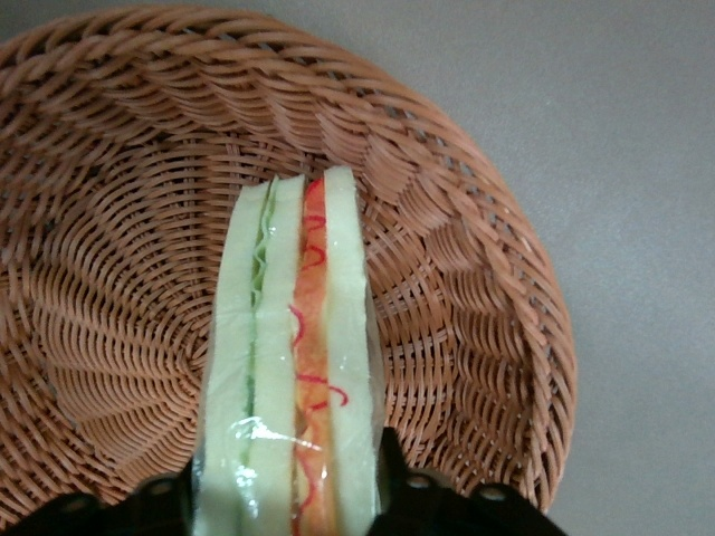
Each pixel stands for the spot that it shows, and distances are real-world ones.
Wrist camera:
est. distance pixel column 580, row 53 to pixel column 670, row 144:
5 cm.
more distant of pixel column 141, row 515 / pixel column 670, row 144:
Pixel column 670, row 144.
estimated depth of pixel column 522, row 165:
19 cm.
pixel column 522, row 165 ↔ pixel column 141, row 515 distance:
18 cm.
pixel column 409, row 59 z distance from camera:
18 cm.
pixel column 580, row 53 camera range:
17 cm.
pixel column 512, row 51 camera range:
18 cm.
